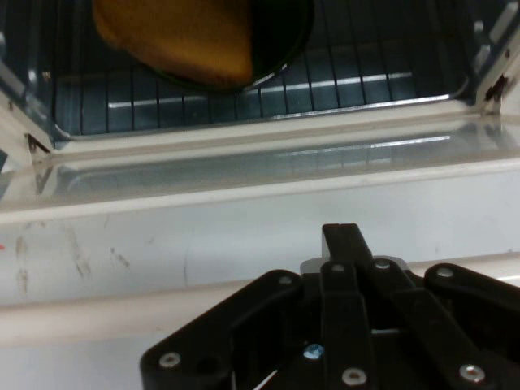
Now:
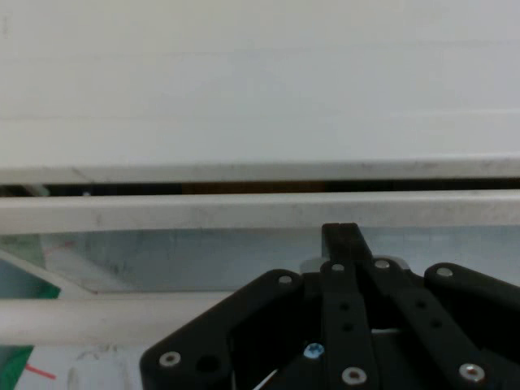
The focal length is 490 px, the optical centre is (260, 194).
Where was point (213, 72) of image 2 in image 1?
out of view
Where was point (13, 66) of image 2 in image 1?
out of view
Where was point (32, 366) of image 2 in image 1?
out of view
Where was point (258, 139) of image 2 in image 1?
out of view
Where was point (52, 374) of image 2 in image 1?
[2, 245]
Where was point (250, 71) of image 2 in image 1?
out of view
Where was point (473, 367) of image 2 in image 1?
on the gripper
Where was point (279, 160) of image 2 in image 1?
out of view
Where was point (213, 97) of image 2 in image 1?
out of view
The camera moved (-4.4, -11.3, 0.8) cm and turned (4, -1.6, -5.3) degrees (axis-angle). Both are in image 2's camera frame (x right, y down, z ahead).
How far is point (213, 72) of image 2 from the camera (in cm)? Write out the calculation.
Match in image 1: out of view, so can't triangulate
Estimated depth: about 20.7 cm
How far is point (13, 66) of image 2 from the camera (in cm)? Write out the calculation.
Match in image 1: out of view, so can't triangulate
Estimated depth: about 21.2 cm
